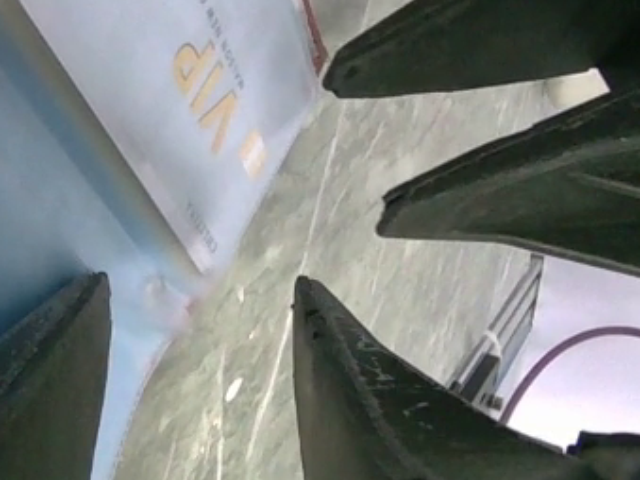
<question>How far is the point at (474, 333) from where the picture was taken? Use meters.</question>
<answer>Estimated at 0.548m.</answer>
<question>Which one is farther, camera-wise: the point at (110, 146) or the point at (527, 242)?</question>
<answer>That would be the point at (527, 242).</answer>
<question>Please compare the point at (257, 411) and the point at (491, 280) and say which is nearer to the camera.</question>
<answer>It's the point at (257, 411).</answer>
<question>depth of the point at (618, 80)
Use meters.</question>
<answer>I'd say 0.207m.</answer>
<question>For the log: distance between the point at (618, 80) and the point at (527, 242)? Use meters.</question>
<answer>roughly 0.060m</answer>
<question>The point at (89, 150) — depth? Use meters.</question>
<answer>Close to 0.132m.</answer>
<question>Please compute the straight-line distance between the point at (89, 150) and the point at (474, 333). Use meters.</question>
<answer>About 0.444m, straight-line.</answer>
